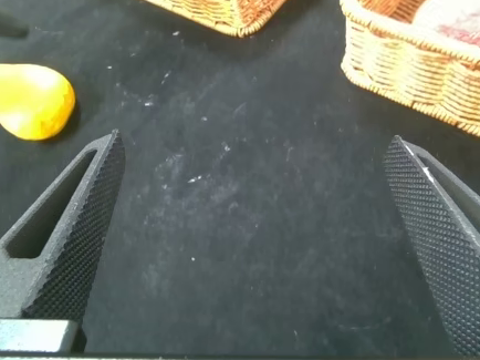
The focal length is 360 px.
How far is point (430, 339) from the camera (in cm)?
19.7
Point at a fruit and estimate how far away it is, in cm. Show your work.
Pixel: (27, 93)
Endpoints: (23, 64), (23, 139)
Size in the image = 139 - 64 = 75 px
True size ≈ 6.9 cm
Distance = focal length × true size / size in the image = 360 × 6.9 / 75 = 33.1 cm
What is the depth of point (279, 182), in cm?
26.9
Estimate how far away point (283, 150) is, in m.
0.281
